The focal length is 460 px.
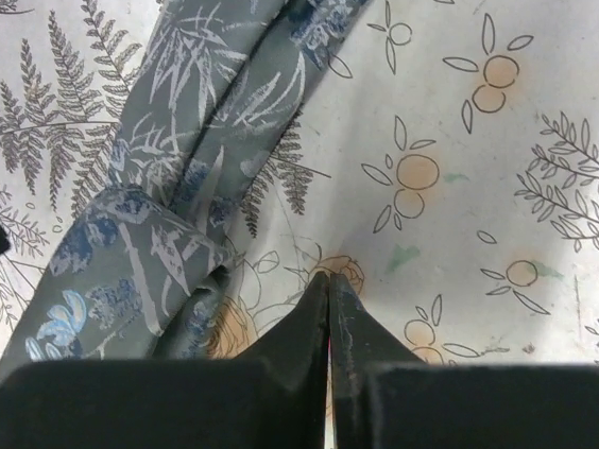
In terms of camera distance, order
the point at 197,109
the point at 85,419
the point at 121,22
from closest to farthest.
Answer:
the point at 85,419 → the point at 197,109 → the point at 121,22

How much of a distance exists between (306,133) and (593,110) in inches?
3.31

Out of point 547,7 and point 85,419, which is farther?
point 547,7

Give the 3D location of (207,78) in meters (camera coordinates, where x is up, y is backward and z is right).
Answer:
(0.043, -0.136, -0.026)

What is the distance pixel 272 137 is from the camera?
0.148 m

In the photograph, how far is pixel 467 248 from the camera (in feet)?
0.445

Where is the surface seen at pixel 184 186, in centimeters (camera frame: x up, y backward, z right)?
(1.2, -14.7, -3.6)

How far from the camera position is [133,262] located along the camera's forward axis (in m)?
0.118

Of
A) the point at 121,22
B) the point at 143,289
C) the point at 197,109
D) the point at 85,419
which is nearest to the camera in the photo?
the point at 85,419

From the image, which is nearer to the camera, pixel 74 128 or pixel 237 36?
pixel 237 36

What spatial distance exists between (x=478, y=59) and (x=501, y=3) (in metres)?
0.016

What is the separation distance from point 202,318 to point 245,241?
0.035m

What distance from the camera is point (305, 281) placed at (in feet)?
0.515

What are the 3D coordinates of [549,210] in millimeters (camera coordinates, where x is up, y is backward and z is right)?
(4, -126, 72)

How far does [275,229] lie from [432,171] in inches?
2.21

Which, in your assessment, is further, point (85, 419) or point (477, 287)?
point (477, 287)

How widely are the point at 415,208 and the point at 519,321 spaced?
4.6 cm

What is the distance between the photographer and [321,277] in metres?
0.140

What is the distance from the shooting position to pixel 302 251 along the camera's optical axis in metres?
0.156

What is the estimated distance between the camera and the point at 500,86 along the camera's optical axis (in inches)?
5.01

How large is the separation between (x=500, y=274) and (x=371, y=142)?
5.6 centimetres

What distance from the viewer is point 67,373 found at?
0.035 metres

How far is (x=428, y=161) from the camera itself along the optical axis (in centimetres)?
13.7
